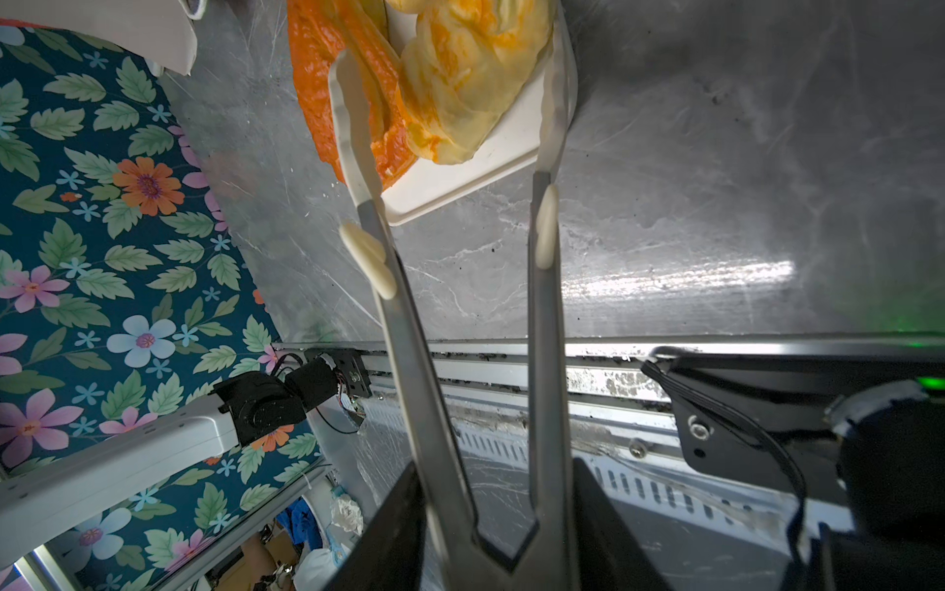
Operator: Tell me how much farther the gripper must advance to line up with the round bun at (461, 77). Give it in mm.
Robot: roughly 122 mm
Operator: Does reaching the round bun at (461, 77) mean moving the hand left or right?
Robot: left
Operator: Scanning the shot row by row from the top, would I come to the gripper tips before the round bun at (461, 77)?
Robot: no
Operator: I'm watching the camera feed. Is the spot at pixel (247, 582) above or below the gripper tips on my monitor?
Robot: below
